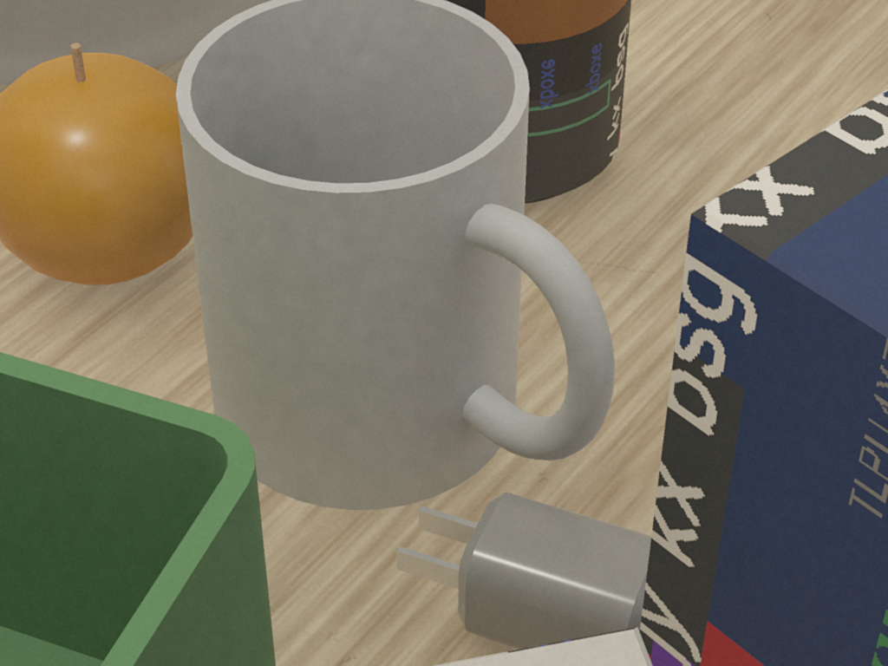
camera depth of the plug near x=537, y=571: 382 mm
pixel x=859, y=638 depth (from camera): 230 mm
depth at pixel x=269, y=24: 416 mm
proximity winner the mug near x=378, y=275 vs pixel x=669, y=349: The mug near x=378, y=275
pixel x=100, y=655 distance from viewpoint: 393 mm
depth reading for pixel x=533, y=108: 484 mm
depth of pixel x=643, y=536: 389 mm
